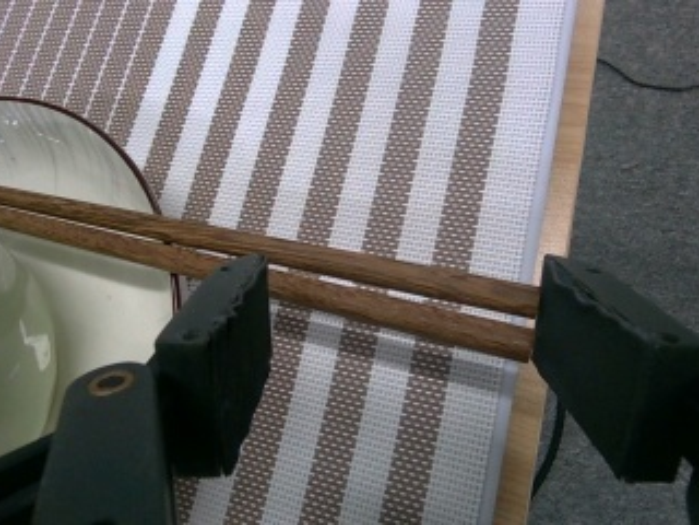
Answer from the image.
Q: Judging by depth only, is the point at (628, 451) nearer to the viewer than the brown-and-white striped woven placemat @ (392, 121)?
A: yes
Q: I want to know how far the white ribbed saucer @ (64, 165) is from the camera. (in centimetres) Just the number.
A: 17.1
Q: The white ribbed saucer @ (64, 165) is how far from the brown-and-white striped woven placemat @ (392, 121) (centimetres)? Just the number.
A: 11.8
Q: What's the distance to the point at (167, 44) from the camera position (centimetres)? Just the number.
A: 19.3
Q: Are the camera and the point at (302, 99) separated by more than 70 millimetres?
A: yes
